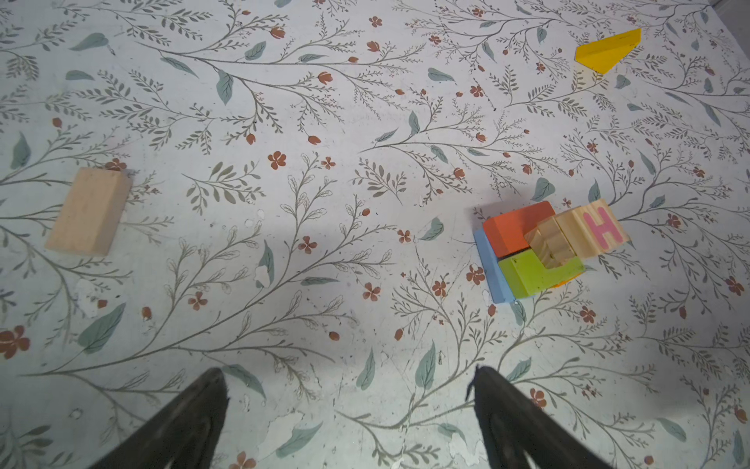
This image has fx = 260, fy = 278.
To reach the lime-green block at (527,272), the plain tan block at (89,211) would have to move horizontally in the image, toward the right.
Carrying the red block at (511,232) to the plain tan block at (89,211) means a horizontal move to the left in the frame.
